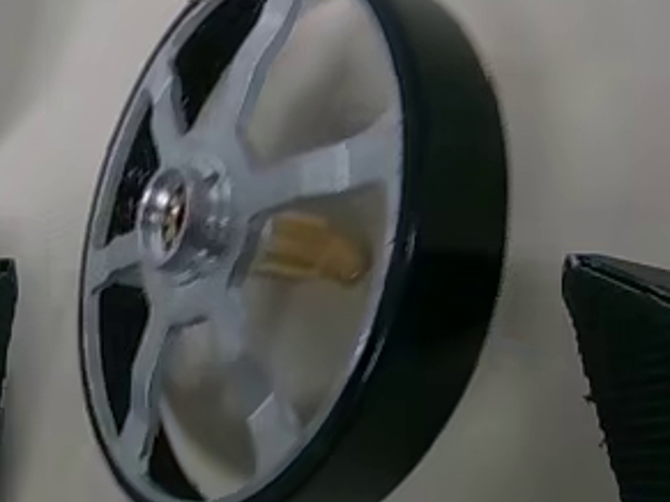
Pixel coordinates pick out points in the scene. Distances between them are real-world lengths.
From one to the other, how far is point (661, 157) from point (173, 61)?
70mm

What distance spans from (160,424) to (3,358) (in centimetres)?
4.7

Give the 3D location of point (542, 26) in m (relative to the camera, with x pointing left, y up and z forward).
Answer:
(-0.028, 0.031, 0.129)

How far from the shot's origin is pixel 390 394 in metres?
0.10

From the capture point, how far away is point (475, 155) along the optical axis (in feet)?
0.34

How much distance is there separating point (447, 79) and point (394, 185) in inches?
0.57

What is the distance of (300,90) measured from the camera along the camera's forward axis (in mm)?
150

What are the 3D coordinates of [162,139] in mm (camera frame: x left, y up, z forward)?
(26, 17, 137)

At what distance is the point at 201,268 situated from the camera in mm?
121

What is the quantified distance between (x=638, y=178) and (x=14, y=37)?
0.489 feet

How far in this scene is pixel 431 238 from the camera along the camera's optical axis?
9.7 centimetres

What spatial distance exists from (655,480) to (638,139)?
0.148ft

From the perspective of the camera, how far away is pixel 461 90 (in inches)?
4.08

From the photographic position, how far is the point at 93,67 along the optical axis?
0.619 ft

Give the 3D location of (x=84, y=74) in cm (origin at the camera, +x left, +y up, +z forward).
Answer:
(5.4, 3.8, 19.0)

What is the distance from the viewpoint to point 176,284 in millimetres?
124

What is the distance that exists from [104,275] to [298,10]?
0.182ft

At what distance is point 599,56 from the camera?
124mm
